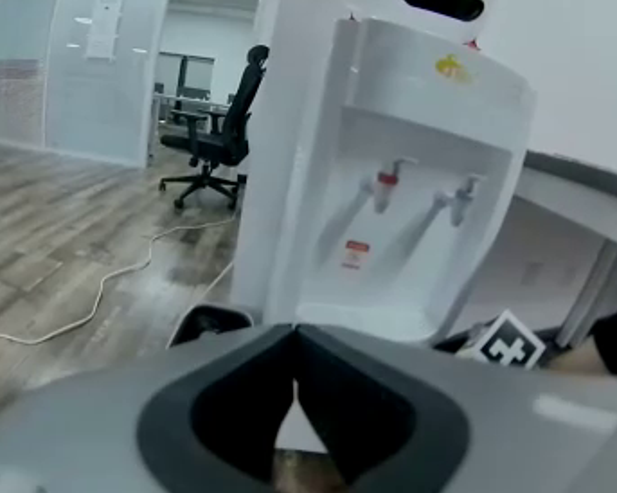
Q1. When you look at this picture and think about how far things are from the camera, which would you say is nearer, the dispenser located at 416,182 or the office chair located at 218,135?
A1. Pretty sure it's the dispenser.

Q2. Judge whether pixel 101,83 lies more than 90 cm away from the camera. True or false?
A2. true

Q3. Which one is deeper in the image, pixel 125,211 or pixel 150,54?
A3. I think pixel 150,54.

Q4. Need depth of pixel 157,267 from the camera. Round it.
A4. Maybe 107 cm.

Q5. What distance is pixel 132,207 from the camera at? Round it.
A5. Looks like 147 cm.

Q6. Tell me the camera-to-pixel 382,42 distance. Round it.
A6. Somewhere near 23 cm.

